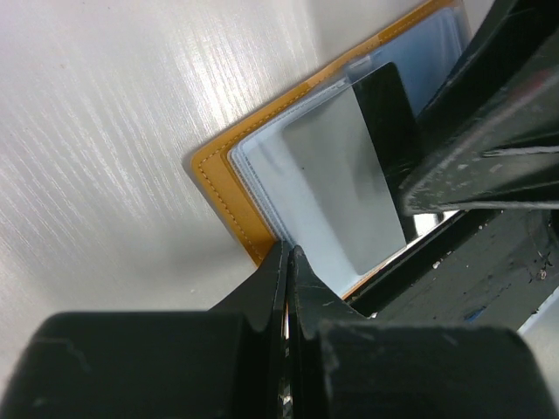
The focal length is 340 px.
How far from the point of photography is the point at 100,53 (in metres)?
0.105

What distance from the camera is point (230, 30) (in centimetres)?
12.2

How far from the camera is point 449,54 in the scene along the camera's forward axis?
16.8cm

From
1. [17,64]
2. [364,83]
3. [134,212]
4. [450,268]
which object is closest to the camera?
[17,64]

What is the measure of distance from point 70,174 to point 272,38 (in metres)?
0.087

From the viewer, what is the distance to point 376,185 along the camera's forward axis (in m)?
0.156

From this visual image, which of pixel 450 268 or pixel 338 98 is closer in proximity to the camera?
pixel 338 98

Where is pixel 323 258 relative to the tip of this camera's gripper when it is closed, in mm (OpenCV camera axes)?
(17, 3, 8)

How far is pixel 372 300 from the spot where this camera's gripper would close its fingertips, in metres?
0.077

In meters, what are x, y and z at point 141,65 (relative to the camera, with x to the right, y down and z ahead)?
(-0.047, -0.048, 0.112)

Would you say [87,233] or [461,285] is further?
[461,285]

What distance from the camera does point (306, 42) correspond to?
5.41 inches

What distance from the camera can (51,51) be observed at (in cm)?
9.9

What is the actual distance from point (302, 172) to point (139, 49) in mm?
73

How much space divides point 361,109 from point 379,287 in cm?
10.7

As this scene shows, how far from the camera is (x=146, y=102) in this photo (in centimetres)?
11.5

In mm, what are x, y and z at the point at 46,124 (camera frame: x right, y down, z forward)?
(-72, -26, 103)

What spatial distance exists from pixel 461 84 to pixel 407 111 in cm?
2.3

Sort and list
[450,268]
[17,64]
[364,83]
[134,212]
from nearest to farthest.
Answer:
[17,64] < [134,212] < [364,83] < [450,268]

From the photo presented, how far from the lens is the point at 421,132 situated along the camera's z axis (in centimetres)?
15.0

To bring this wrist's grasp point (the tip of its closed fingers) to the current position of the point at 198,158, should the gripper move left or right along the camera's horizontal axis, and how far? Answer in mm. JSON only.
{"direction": "left", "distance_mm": 33}

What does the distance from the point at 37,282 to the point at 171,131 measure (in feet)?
0.219

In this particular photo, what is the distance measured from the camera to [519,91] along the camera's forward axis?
10.7 cm

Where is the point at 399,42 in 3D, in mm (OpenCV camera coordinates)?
(53, -76, 154)

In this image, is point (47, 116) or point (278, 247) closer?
point (47, 116)

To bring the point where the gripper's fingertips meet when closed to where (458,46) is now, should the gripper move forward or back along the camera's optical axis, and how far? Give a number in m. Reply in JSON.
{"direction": "forward", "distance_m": 0.020}

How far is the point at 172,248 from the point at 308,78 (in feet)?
0.289
